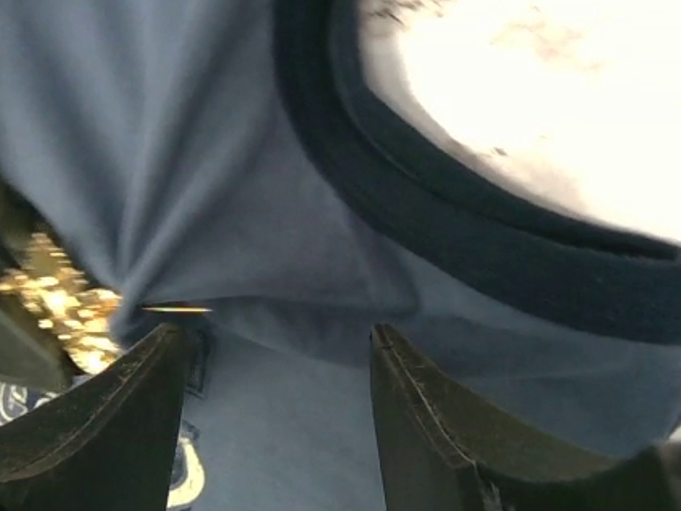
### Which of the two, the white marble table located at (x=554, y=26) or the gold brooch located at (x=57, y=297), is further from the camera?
The gold brooch is deeper.

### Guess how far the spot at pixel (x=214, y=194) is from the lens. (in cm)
The spot at pixel (x=214, y=194) sits about 16.5 centimeters away.

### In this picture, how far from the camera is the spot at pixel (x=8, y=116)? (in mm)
It's about 202 millimeters away.

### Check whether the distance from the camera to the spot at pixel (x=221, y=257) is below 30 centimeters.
yes

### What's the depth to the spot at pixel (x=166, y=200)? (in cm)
16.3 centimeters from the camera.

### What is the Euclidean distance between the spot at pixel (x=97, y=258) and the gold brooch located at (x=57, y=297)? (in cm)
I get 1.6 centimeters.

